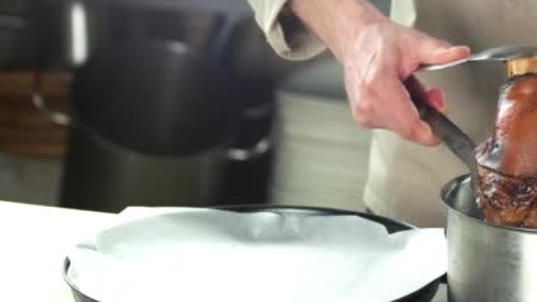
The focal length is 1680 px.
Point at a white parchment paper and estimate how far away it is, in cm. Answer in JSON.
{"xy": [251, 264], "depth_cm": 147.1}
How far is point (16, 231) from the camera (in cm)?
163.1
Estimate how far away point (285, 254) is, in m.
1.499
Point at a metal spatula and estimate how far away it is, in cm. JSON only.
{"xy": [491, 56], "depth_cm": 137.3}
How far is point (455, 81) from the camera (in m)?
1.833
